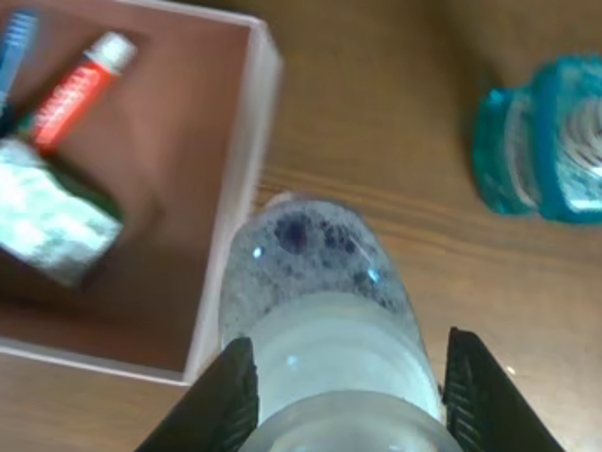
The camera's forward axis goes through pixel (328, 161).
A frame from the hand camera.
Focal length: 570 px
[request] Find the bottle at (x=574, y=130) in the camera frame (x forward, y left, z up) and report its coordinates in cm.
[reply] [21.8, -9.5, 1.3]
[request] Estimate the position of the red-and-white toothpaste tube with respect to the gripper's fingertips: three numbers x, y, z in cm, camera axes x forward, y left, z up.
[reply] [26.7, 15.5, 8.6]
